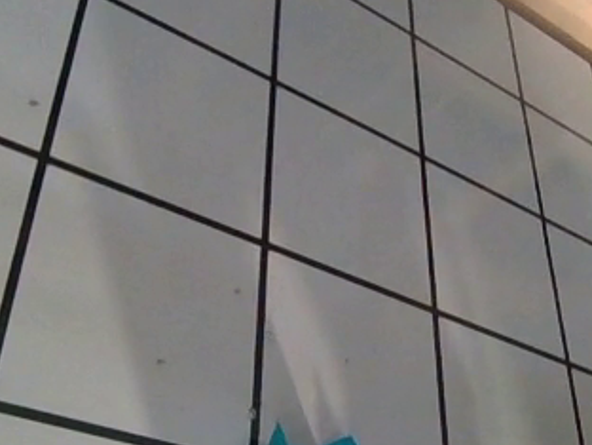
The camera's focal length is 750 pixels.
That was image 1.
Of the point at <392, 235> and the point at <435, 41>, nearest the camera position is the point at <392, 235>.
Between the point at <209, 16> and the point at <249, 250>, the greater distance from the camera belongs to the point at <209, 16>.
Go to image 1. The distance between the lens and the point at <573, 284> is 46 cm.
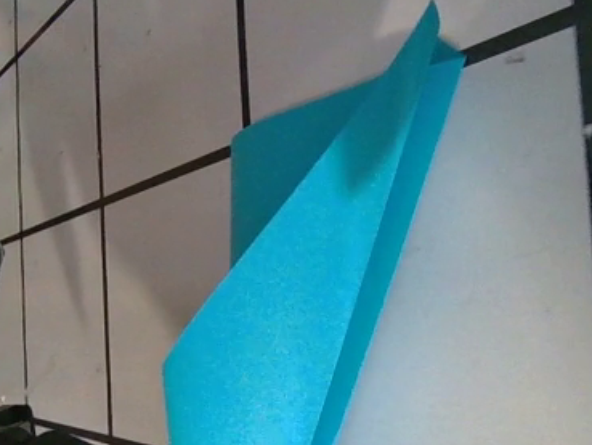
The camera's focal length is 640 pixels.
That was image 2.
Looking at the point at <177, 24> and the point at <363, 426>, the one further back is the point at <177, 24>.
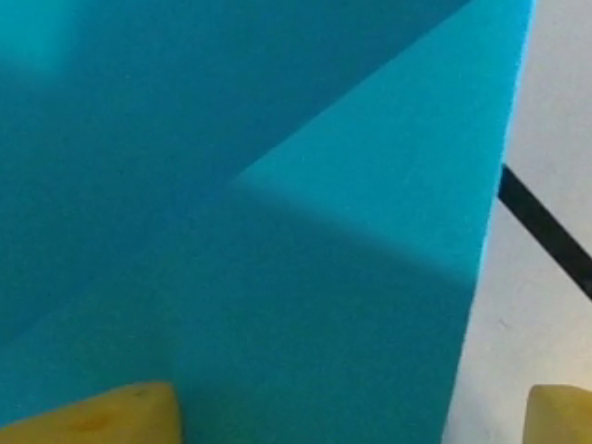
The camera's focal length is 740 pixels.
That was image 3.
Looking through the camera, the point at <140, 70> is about 10 cm away.
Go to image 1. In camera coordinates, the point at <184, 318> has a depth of 29 cm.
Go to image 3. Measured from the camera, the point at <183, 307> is 10 cm away.
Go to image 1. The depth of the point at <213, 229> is 32 cm.
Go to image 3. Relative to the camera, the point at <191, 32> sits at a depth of 10 cm.
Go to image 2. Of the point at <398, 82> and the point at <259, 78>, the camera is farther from the point at <259, 78>.
